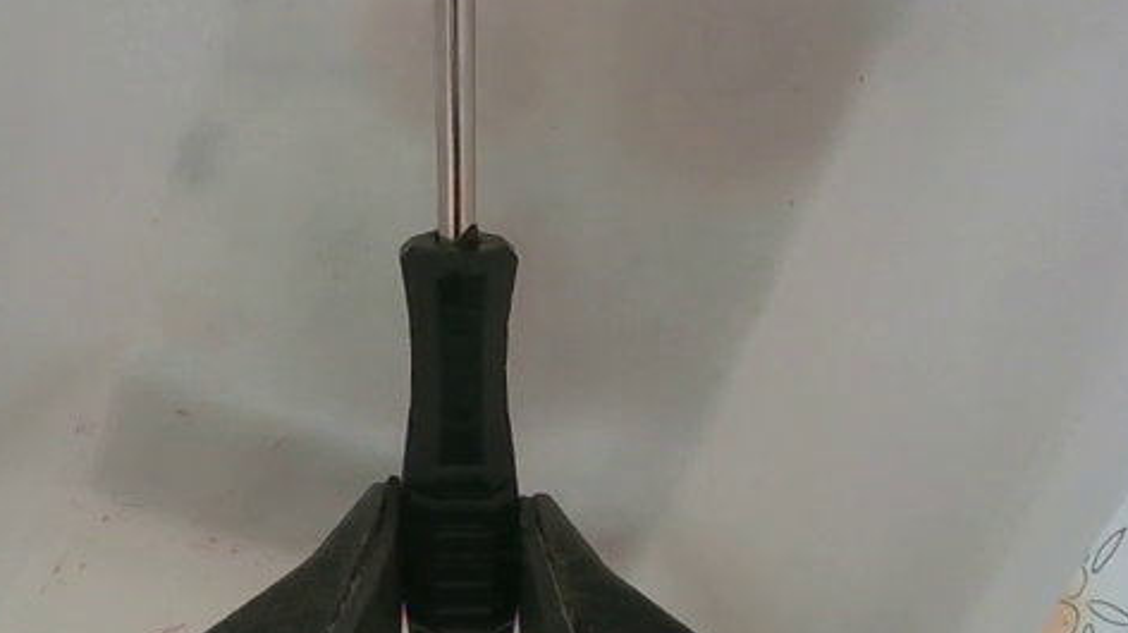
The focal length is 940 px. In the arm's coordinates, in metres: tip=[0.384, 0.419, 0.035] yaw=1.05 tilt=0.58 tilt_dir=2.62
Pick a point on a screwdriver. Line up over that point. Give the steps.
Screwdriver: pixel (460, 514)
Where the gripper would land: (462, 510)
Offset right in the picture: about 0.000 m
Offset up in the picture: about 0.008 m
Picture right, in the arm's axes = (cos(yaw), sin(yaw)) = (cos(1.05), sin(1.05)) = (0.498, 0.867)
Picture up, in the arm's axes = (-sin(yaw), cos(yaw)) = (-0.867, 0.498)
Move = offset right * picture right + offset up * picture up = 0.000 * (0.498, 0.867) + 0.008 * (-0.867, 0.498) = (-0.007, 0.004) m
Target = tip + move = (0.384, 0.419) + (-0.007, 0.004) = (0.377, 0.423) m
Length of the move = sqrt((-0.007)^2 + 0.004^2) = 0.008 m
Lined up before the move (within 0.02 m)? 0.008 < 0.02, so yes
